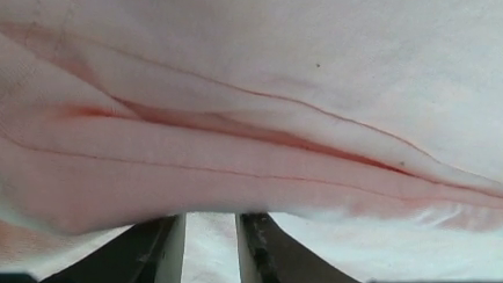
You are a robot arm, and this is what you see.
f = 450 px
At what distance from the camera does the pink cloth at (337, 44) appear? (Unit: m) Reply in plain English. Approximately 0.118 meters.
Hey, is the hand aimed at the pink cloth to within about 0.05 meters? Nope.
